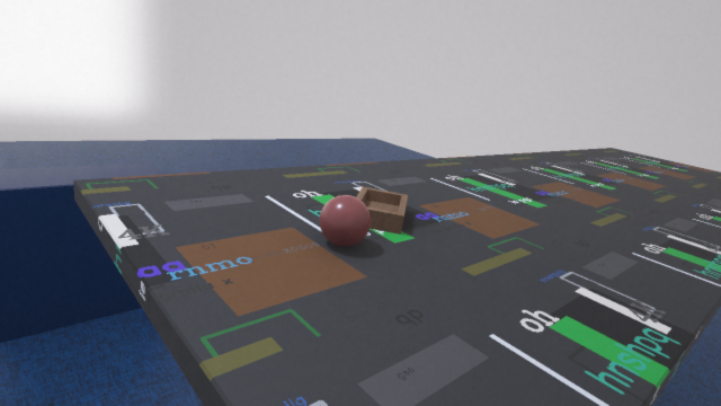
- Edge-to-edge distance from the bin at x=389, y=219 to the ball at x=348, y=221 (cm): 3.6 centimeters
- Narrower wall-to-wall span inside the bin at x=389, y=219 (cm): 5.0 centimeters
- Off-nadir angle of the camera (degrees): 72 degrees
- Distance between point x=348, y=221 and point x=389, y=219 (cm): 9.9 centimeters
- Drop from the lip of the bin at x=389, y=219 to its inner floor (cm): 1.6 centimeters
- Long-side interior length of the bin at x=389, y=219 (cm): 7.8 centimeters
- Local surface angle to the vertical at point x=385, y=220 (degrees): 0 degrees
